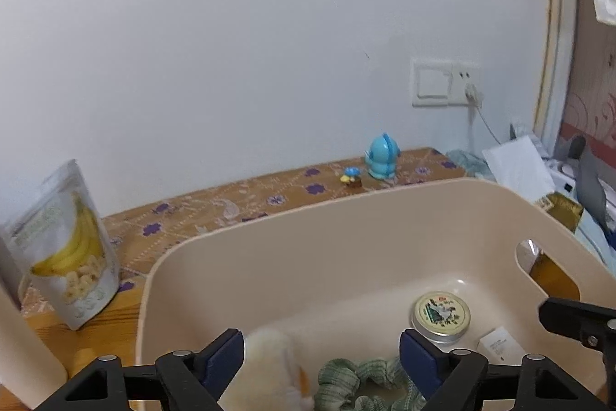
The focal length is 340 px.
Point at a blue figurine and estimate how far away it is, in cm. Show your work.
Position in the image: (382, 155)
Edges: (366, 152), (397, 159)
Apparent size = sqrt((397 - 366)^2 + (159 - 152)^2) = 32 px
Real size: about 4.9 cm
Distance = focal length * real size / apparent size = 340 * 4.9 / 32 = 52.1 cm
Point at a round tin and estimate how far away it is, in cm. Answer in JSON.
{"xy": [441, 316], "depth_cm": 28.6}
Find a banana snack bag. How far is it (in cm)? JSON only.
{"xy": [58, 242], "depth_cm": 27.6}
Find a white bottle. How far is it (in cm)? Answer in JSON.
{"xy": [40, 376], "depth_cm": 21.8}
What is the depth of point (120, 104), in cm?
39.7
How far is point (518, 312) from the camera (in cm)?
28.2
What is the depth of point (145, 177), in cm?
48.2
